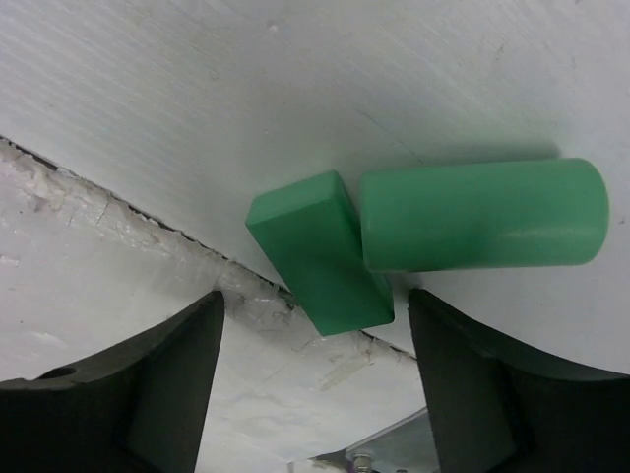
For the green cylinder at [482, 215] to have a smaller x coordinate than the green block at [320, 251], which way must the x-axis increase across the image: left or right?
left
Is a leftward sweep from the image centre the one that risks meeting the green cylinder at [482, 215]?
no
